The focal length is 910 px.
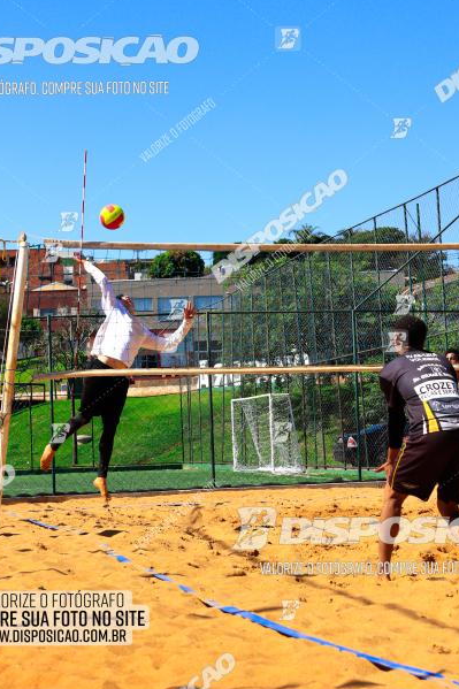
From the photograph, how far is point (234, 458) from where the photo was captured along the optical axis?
20122mm

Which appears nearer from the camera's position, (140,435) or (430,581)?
(430,581)

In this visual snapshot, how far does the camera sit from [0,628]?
164 inches

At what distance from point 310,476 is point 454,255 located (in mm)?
5746

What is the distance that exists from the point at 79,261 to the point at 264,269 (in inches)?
701

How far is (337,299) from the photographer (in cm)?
2188

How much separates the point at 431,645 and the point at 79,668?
147 cm

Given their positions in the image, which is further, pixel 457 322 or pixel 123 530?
pixel 457 322

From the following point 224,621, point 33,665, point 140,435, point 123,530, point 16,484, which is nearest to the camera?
point 33,665

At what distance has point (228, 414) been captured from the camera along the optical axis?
24368mm

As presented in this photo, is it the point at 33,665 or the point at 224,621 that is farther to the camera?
the point at 224,621

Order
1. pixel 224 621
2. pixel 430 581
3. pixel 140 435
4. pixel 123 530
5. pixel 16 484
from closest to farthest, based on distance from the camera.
1. pixel 224 621
2. pixel 430 581
3. pixel 123 530
4. pixel 16 484
5. pixel 140 435

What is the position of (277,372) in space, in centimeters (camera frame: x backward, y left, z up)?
(-732, -39, -22)

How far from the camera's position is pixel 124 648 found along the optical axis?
382 centimetres

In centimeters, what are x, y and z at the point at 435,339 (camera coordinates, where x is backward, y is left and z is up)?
(-1810, -411, 9)

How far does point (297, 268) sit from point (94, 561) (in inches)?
680

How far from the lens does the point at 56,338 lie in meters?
19.9

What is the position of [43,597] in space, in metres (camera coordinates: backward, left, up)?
(-4.72, 0.98, -1.33)

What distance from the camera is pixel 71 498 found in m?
11.7

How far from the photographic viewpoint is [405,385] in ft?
18.0

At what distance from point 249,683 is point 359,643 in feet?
2.35

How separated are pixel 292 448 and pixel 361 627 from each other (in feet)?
49.4

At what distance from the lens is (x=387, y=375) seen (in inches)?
221
